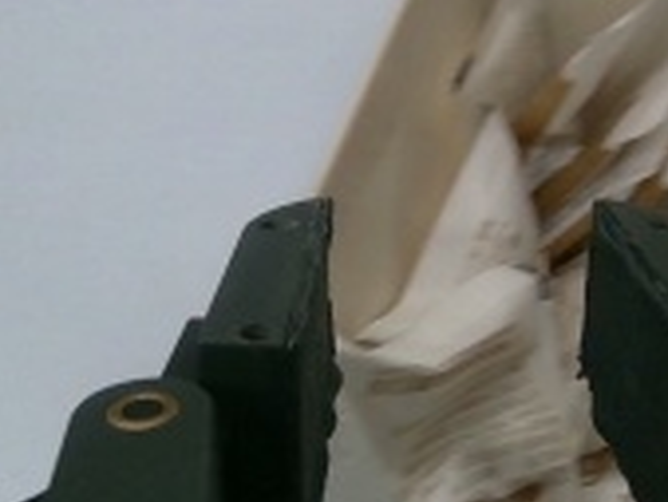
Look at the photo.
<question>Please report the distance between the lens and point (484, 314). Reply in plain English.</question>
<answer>The camera sees point (484, 314) at a depth of 144 mm.</answer>
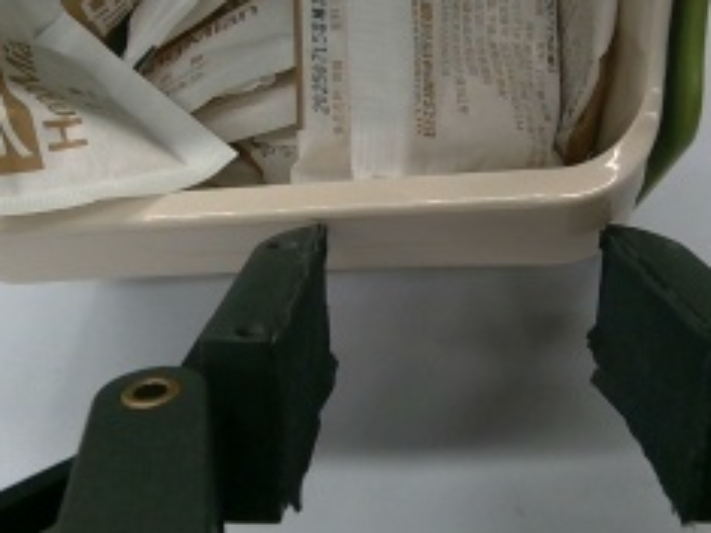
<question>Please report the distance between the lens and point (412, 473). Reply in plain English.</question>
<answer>The camera sees point (412, 473) at a depth of 141 mm.</answer>
